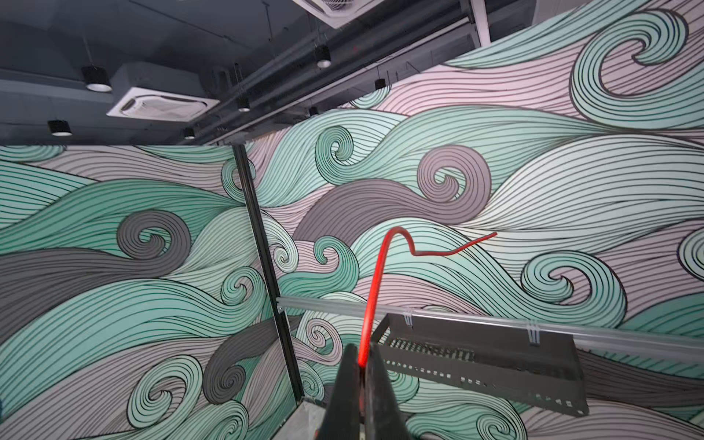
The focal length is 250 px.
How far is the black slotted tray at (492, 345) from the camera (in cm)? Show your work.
Actual size ~ 13.8 cm
Opposite edges: (476, 391), (492, 325)
Size in the image = sqrt((492 - 476)**2 + (391 - 325)**2) = 68 px
Distance = focal length * actual size / size in the image = 250 * 13.8 / 68 = 50.7 cm
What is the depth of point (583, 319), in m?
0.496
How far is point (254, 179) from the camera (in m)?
0.902
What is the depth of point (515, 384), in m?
0.432
